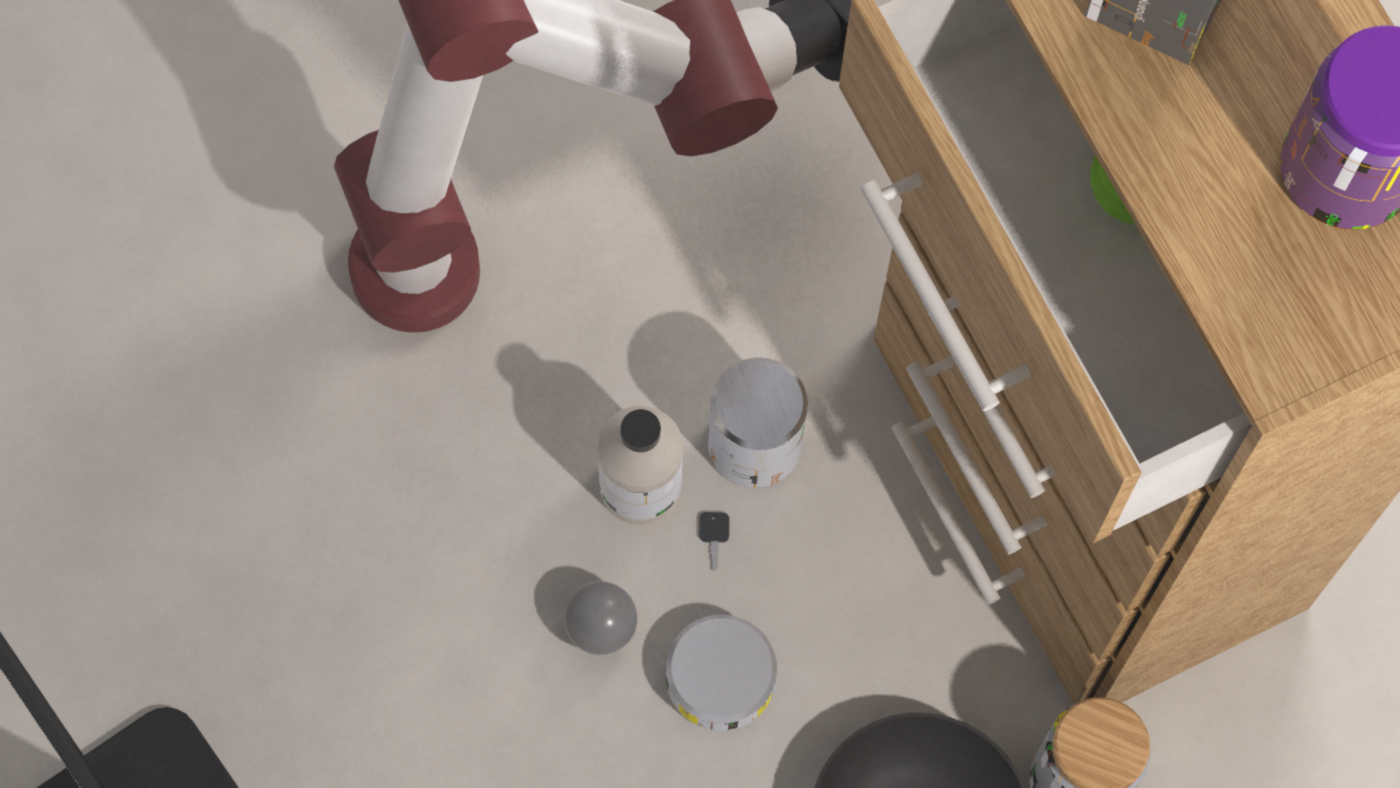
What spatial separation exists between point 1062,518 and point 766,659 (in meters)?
0.31

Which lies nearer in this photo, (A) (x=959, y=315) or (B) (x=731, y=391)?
(A) (x=959, y=315)

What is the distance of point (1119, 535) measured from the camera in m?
2.22

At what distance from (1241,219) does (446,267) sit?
2.858 ft

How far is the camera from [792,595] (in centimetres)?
260.2

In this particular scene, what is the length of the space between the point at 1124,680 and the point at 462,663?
0.51 metres

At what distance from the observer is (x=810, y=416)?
264.8 centimetres

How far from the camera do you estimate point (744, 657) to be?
100.39 inches

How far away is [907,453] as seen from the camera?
2557mm

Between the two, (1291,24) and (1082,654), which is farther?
(1082,654)

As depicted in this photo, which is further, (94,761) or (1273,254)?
(94,761)

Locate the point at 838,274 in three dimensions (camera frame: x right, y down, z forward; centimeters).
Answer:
(11.1, -9.6, 268.6)

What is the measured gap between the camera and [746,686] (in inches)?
100.11

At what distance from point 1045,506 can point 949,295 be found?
16.5 cm

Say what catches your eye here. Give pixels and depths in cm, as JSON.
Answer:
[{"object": "jar", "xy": [1093, 748], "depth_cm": 242.7}, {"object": "bottle", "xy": [640, 465], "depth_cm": 250.5}]

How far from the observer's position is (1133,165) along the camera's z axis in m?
1.94

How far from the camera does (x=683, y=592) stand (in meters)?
2.60

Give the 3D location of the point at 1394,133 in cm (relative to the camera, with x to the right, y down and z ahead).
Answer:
(37.7, -14.1, 181.3)
